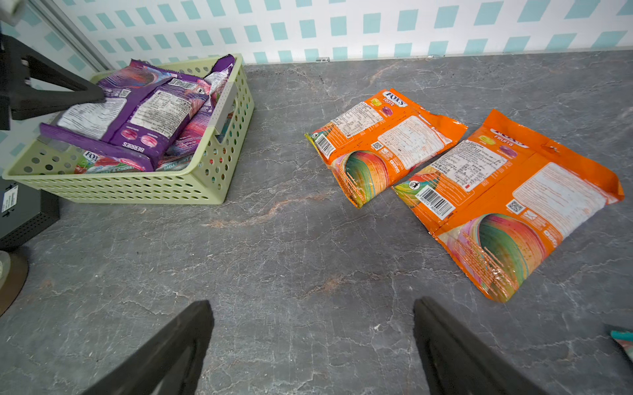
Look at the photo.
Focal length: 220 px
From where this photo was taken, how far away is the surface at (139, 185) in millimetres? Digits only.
284
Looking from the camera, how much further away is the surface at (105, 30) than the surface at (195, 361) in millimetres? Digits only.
454
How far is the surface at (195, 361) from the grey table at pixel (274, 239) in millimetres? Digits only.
187
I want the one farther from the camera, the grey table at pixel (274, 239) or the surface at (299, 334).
grey table at pixel (274, 239)
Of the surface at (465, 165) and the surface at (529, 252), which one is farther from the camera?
surface at (465, 165)
